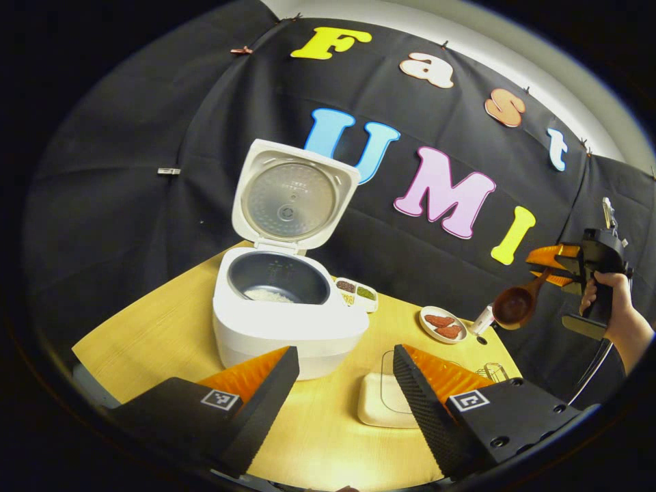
I'd like to know the distance between the spot at pixel <340, 288> and the spot at pixel <456, 204>. Answer in m. Answer: 0.564 m
What's the distance from my viewpoint to the spot at pixel <456, 204> (m)? Answer: 0.717 m
Say the depth of the spot at pixel <447, 165>. Answer in m. Answer: 0.677 m
How much more distant from the viewpoint is the spot at pixel <324, 114> than the spot at pixel <393, 411> (m)? Answer: 0.410 m
Need depth of the spot at pixel <368, 150> from the camera. Answer in m. Answer: 0.711 m
